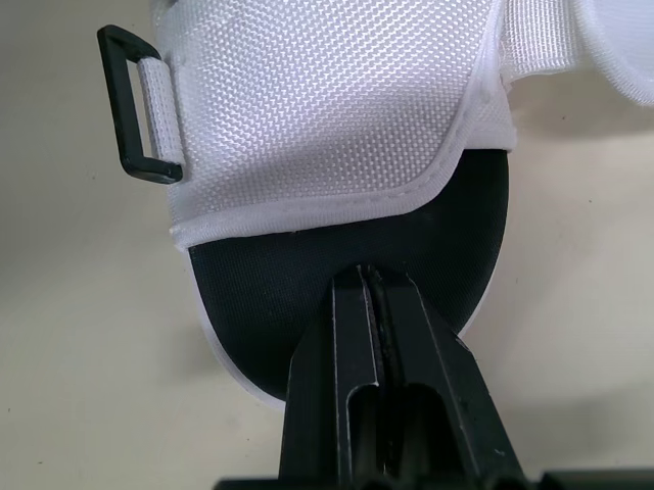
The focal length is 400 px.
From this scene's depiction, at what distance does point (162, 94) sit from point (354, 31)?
0.05 m

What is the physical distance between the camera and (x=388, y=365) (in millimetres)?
64

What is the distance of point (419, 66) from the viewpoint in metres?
0.09

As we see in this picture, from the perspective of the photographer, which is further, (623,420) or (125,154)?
(623,420)

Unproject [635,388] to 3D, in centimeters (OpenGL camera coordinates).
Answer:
(8.4, -3.9, -10.8)

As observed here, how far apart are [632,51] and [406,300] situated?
0.08 meters

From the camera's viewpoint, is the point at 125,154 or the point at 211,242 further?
the point at 211,242

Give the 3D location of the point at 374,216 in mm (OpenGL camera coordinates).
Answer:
(10, 7, -91)

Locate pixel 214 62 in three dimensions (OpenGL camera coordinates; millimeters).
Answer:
(-28, 44, -94)

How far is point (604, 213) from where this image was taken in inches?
4.85

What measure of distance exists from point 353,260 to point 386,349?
0.04 m

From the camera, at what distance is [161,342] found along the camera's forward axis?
4.47 inches

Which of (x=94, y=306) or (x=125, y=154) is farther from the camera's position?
(x=94, y=306)

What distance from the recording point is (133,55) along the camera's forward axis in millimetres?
88

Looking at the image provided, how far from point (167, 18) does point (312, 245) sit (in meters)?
0.07

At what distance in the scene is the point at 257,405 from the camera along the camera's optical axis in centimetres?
10.6

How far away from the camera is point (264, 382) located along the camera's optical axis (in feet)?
0.33

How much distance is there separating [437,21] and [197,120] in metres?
0.06

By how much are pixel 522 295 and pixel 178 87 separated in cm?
10.8

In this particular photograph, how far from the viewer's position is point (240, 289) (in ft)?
0.34

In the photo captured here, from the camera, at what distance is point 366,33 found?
8.8cm
